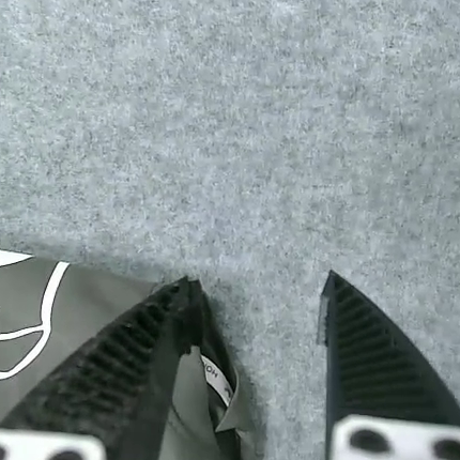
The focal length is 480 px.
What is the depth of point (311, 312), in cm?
24.7
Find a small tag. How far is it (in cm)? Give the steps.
Location: (216, 379)
Edges: (203, 363), (231, 398)
Apparent size = √((231 - 203)² + (398 - 363)²) = 45 px
Physical size ≈ 2.2 cm
Depth = focal length × physical size / apparent size = 480 × 2.2 / 45 = 23.5 cm
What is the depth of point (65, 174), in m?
0.257
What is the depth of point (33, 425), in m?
0.081
